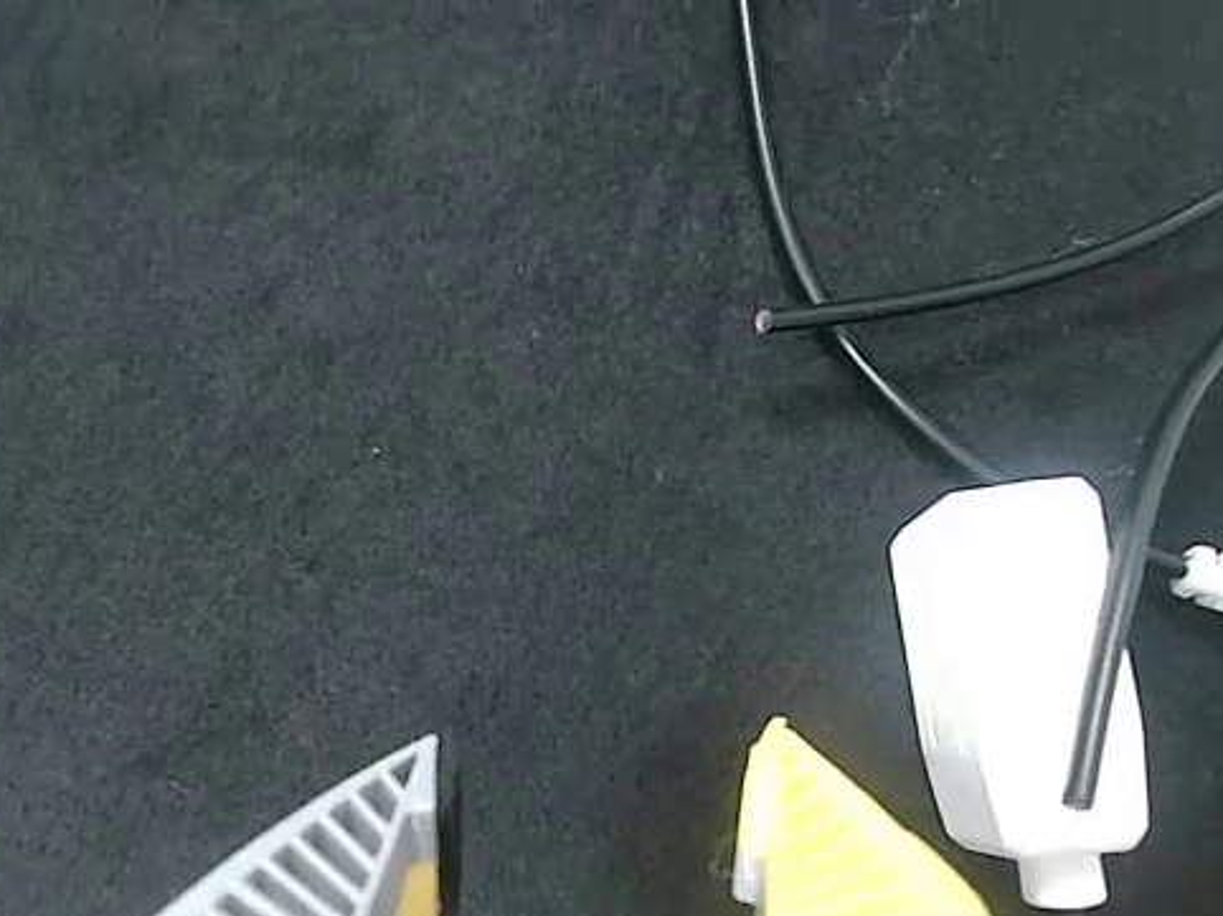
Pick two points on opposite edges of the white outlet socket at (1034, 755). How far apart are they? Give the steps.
Physical span ≈ 5.7 cm
Edge pixels: (987, 484), (1061, 909)
Apparent span = √((1061 - 987)² + (909 - 484)²) = 431 px
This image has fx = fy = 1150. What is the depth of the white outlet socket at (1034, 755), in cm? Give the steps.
Distance = focal length × physical span / apparent span = 1150 × 5.7 / 431 = 15.2 cm
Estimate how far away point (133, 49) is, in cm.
19.7
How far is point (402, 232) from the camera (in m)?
0.189
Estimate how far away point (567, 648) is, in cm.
17.7
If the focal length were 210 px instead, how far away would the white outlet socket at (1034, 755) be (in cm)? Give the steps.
Distance = focal length × physical span / apparent span = 210 × 5.7 / 431 = 2.8 cm
